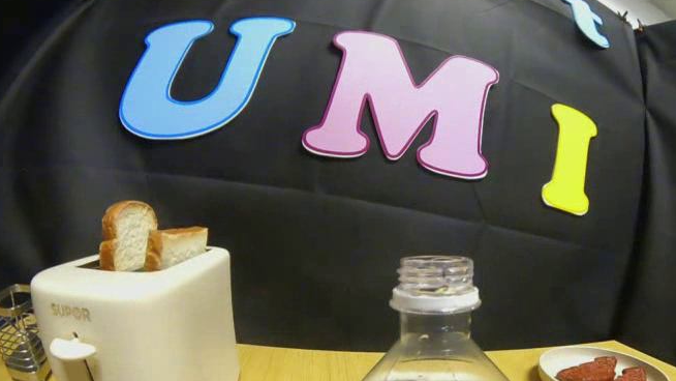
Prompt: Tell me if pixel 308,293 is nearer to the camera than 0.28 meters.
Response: No.

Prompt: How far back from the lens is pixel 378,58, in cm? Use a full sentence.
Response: From the lens, pixel 378,58 is about 58.8 centimeters away.

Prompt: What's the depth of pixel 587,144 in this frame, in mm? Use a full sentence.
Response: Relative to the camera, pixel 587,144 sits at a depth of 673 millimeters.

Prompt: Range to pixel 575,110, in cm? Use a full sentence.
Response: Seen from the camera, pixel 575,110 lies at a depth of 67.8 centimeters.

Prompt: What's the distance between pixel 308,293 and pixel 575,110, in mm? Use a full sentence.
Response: From pixel 308,293 to pixel 575,110 it is 770 millimeters.

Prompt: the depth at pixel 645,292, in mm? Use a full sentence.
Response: From where the picture was taken, pixel 645,292 is about 609 millimeters away.

